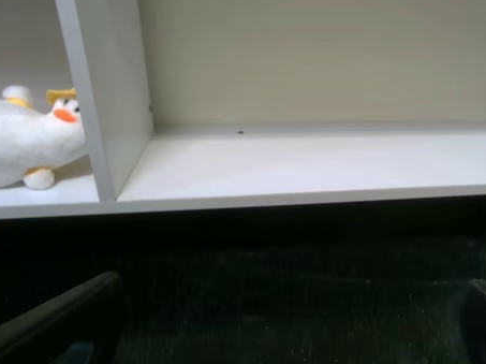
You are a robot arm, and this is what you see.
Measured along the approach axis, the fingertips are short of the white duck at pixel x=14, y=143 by 183 mm.
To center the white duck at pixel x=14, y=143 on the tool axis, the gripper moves 230 mm left and 38 mm down.
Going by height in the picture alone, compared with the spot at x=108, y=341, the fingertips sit higher.
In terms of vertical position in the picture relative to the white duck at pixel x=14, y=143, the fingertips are further down.
